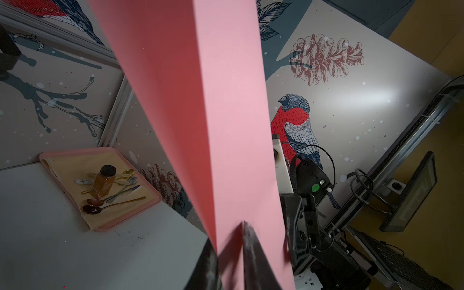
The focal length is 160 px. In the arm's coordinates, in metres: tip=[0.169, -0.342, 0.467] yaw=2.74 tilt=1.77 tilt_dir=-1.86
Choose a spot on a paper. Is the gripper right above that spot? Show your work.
Paper: at (220, 103)
Going straight down, the gripper lands at: (231, 233)
Gap right in the picture ≈ -0.039 m
Gap up in the picture ≈ -0.008 m, ignoring height (the point only appears above the landing spot because of the viewpoint)
Picture right, in the arm's axes = (cos(yaw), sin(yaw)) = (cos(2.74), sin(2.74)) = (-0.920, 0.391)
Picture up, in the arm's axes = (-sin(yaw), cos(yaw)) = (-0.391, -0.920)
Move = gap right * picture right + gap up * picture up = -0.039 * (-0.920, 0.391) + (-0.008) * (-0.391, -0.920) = (0.039, -0.008) m
Goal = tip + move = (0.169, -0.342) + (0.039, -0.008) = (0.208, -0.350) m
Distance to move = sqrt(0.039^2 + (-0.008)^2) = 0.040 m
Lined up (within 0.02 m)? 0.040 >= 0.02, so no
